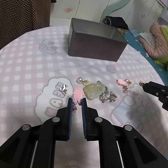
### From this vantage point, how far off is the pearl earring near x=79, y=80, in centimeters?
20

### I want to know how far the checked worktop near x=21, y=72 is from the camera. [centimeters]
18

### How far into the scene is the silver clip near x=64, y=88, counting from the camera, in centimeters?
18

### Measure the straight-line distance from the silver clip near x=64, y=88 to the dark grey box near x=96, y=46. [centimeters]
12

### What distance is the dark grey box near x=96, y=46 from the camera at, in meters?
0.22

